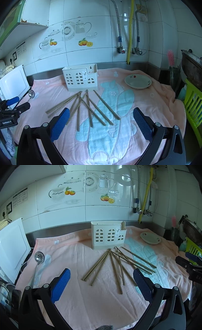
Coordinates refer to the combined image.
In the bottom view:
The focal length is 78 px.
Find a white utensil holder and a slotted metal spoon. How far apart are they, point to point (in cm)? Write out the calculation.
White utensil holder: pixel (108, 234), depth: about 38.9 cm
Slotted metal spoon: pixel (39, 257), depth: about 30.4 cm
Gap in the image plane: about 37.0 cm
Depth gap = 38.9 - 30.4 = 8.5 cm
Straight-line distance = sqrt(gap in the image plane^2 + depth gap^2) = sqrt(37.0^2 + 8.5^2) = 38.0 cm
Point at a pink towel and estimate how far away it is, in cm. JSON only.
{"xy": [95, 302], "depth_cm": 19.6}
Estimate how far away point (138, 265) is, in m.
0.332
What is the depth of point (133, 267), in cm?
32.3
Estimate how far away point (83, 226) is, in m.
0.474
